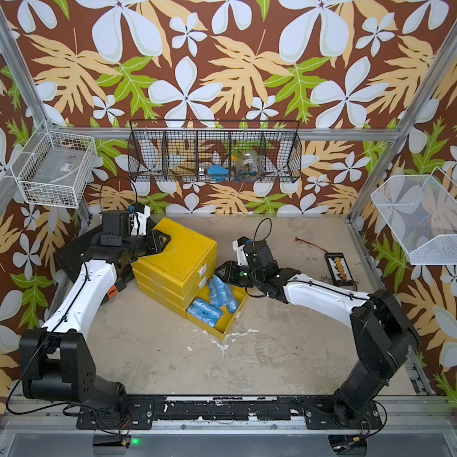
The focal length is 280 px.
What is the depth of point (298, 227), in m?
1.196
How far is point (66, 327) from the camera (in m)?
0.447
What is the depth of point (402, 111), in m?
0.915
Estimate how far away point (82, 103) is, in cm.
88.6
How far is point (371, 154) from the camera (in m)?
1.036
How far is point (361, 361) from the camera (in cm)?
51.2
